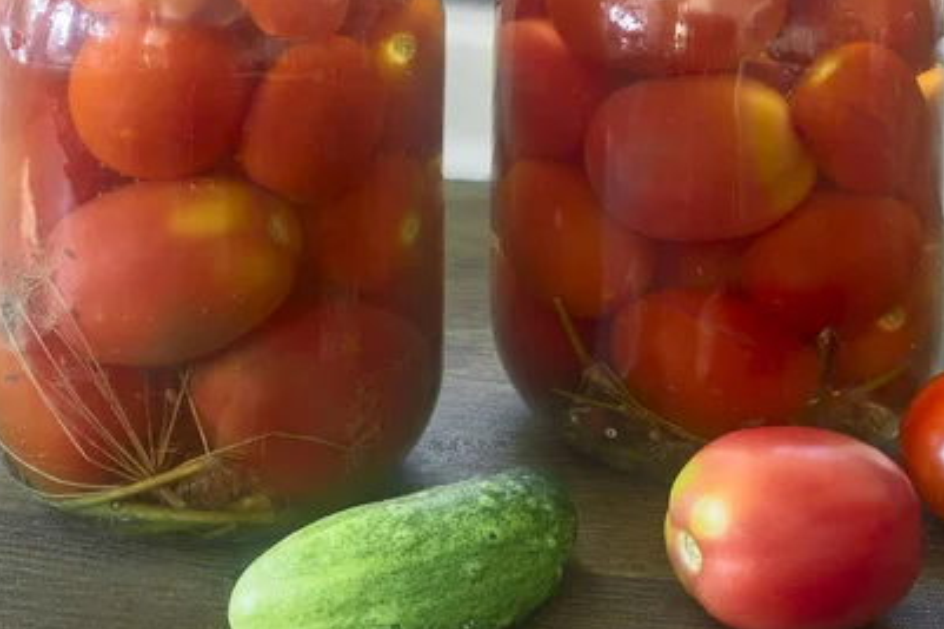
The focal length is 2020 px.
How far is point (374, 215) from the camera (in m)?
0.723
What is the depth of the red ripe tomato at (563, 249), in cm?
76.7
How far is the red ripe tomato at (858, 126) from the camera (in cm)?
73.4
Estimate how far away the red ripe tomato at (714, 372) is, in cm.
74.9
